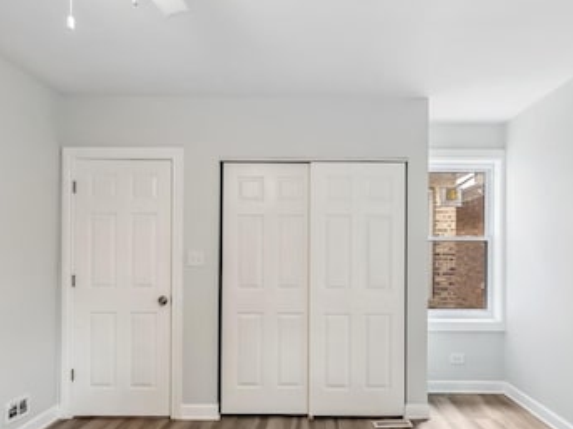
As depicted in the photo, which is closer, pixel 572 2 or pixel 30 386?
pixel 572 2

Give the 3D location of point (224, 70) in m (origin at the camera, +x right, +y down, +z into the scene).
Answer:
(-0.40, -0.95, 3.21)

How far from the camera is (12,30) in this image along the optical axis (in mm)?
2745

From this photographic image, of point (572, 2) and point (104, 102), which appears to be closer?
point (572, 2)

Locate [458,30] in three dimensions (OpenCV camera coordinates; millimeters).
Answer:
(939, -989, 2532)

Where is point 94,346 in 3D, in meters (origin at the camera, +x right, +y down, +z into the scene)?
(-1.48, 1.03, 3.65)

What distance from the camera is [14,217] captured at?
3198 mm

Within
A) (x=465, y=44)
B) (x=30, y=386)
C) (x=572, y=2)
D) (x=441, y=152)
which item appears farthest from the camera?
(x=441, y=152)

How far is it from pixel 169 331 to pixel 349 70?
234cm

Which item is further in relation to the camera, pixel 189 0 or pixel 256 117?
pixel 256 117

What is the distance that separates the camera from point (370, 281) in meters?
3.60

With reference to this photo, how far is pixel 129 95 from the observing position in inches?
149

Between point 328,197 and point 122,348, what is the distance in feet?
6.48

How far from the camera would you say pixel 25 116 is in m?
3.36

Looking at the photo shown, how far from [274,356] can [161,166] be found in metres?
1.73

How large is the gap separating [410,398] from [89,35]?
10.7 feet

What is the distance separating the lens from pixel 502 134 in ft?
14.1

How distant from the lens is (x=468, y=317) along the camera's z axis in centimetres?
424

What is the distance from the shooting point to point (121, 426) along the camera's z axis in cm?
341

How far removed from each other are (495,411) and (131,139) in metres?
3.64

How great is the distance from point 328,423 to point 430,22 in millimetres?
2799

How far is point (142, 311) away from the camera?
12.0 ft

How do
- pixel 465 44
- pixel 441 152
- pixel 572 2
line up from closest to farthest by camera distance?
pixel 572 2 < pixel 465 44 < pixel 441 152
